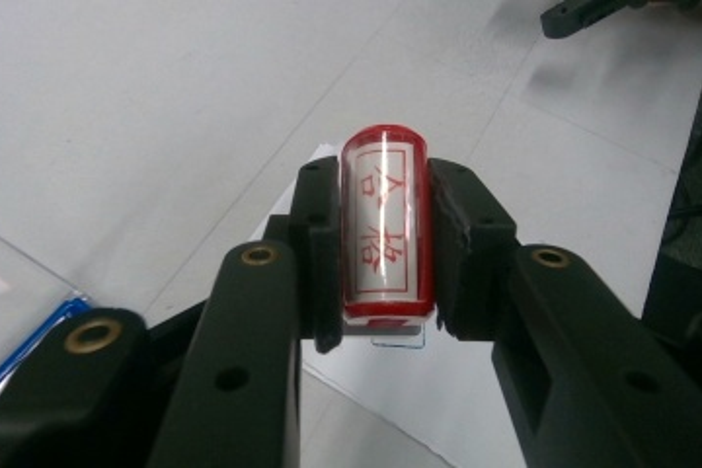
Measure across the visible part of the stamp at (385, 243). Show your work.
Real size ≈ 4.9 cm
Edges: (382, 125), (388, 326)
Size in the image = √((388 − 382)² + (326 − 125)²) = 201 px
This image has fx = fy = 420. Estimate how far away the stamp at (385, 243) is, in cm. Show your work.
Distance = focal length × real size ÷ size in the image = 420 × 4.9 ÷ 201 = 10.2 cm
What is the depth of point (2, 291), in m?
0.19
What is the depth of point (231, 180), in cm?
22.2
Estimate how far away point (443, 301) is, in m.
0.10
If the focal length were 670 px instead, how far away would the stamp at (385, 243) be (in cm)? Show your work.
Distance = focal length × real size ÷ size in the image = 670 × 4.9 ÷ 201 = 16.3 cm
